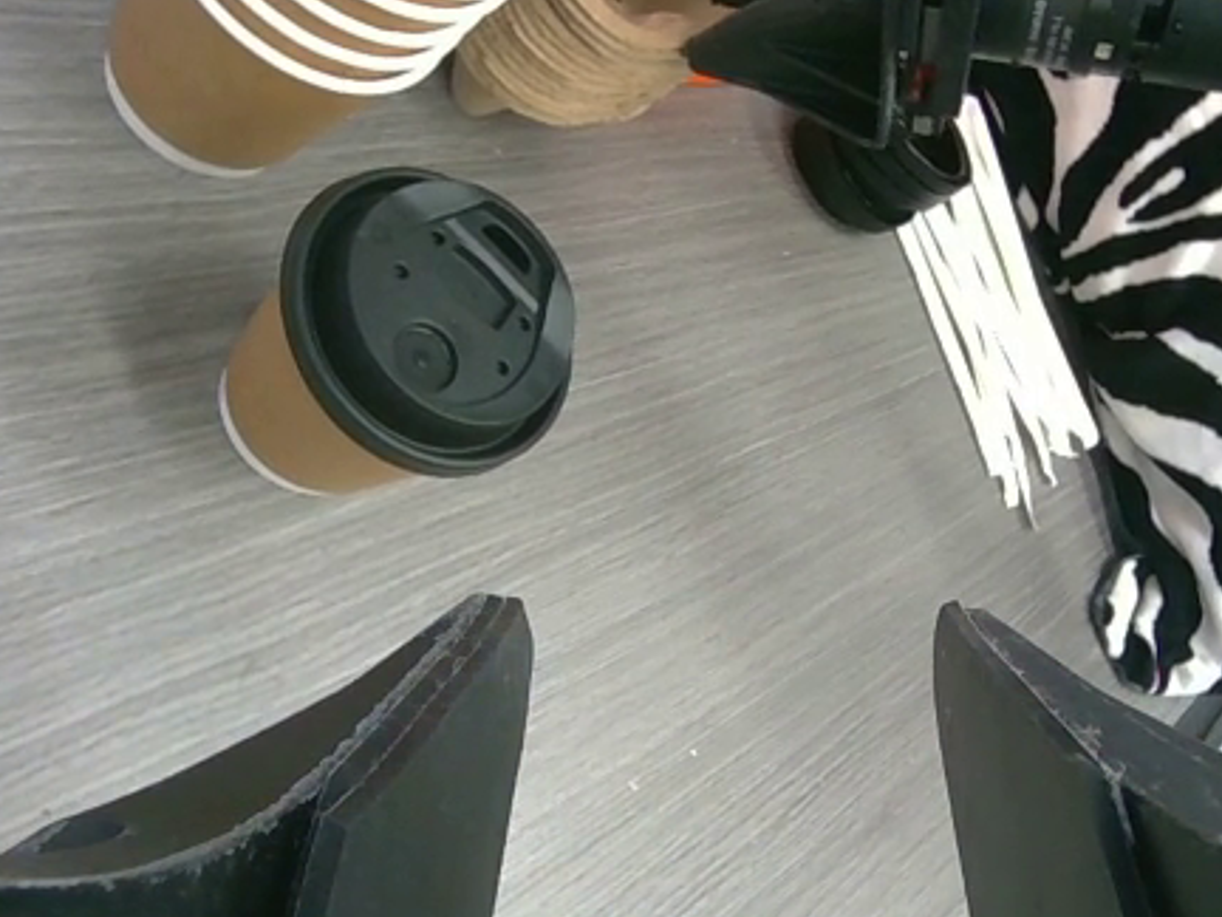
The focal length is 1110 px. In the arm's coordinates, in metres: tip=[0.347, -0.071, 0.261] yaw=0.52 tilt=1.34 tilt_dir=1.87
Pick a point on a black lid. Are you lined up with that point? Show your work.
Black lid: pixel (425, 295)
Where the gripper would land if it went straight down: (158, 781)
Error right in the picture ≈ 0.016 m
Error up in the picture ≈ 0.121 m
Picture right, in the arm's axes = (cos(yaw), sin(yaw)) = (cos(0.52), sin(0.52)) = (0.868, 0.497)
Picture up, in the arm's axes = (-sin(yaw), cos(yaw)) = (-0.497, 0.868)
Move = error right · picture right + error up · picture up = 0.016 · (0.868, 0.497) + 0.121 · (-0.497, 0.868) = (-0.046, 0.113) m
Goal = tip + move = (0.347, -0.071) + (-0.046, 0.113) = (0.301, 0.042) m
Length of the move = √((-0.046)² + 0.113²) = 0.122 m
Lined up (within 0.02 m)? 0.122 ≥ 0.02, so no
